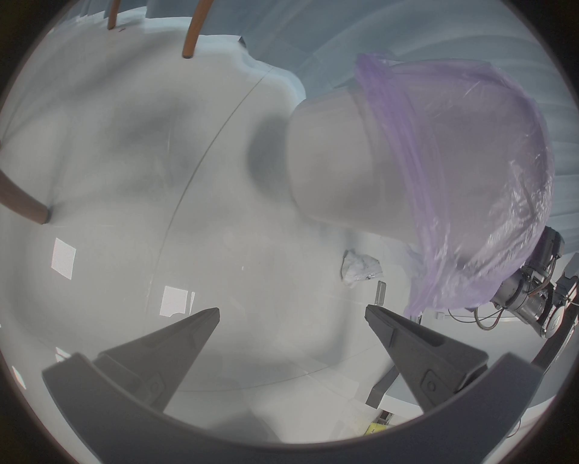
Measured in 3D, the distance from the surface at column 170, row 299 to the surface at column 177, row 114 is 32.2 centimeters.
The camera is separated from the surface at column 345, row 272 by 44.4 centimeters.
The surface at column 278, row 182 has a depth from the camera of 34.0 centimeters.
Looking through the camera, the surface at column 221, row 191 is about 26.0 centimeters away.
